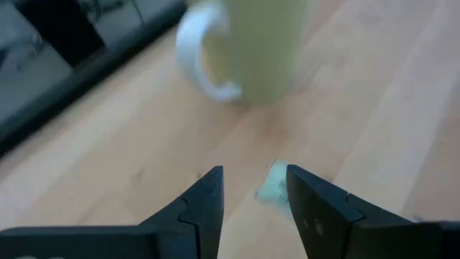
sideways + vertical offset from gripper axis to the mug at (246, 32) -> Left 0.001 meters, then up 0.065 meters.
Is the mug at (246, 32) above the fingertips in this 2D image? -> Yes.
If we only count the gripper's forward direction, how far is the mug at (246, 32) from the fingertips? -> Approximately 0.067 meters.
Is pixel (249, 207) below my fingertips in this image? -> Yes.
